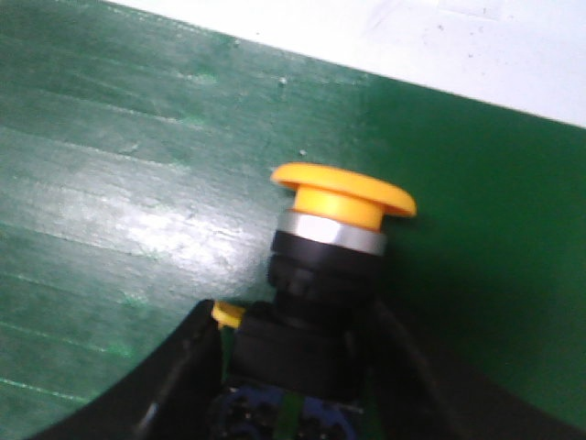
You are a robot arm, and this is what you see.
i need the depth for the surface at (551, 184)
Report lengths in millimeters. 139 mm
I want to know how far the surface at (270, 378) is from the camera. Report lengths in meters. 0.097 m
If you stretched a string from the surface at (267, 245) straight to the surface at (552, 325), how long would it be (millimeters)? 87 mm
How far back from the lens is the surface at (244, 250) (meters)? 0.139 m
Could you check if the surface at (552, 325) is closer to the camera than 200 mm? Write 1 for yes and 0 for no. 1
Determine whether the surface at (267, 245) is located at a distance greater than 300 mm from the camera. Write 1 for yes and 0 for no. 0
